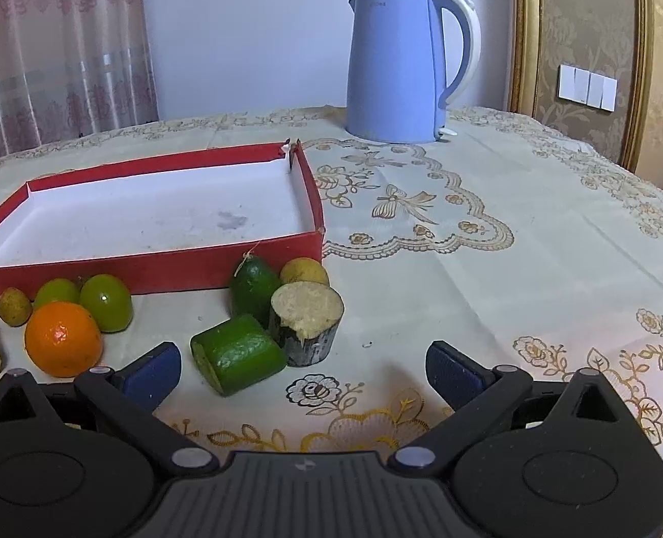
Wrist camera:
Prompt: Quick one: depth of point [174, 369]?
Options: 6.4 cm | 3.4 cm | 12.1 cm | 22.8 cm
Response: 12.1 cm

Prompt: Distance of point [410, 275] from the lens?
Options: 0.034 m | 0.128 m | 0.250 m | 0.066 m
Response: 0.250 m

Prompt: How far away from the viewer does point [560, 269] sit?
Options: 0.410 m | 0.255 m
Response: 0.255 m

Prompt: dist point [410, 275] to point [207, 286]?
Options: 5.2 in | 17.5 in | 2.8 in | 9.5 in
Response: 5.2 in

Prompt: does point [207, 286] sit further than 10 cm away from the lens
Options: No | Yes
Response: Yes

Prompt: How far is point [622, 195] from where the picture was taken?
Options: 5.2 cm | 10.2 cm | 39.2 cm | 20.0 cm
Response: 39.2 cm

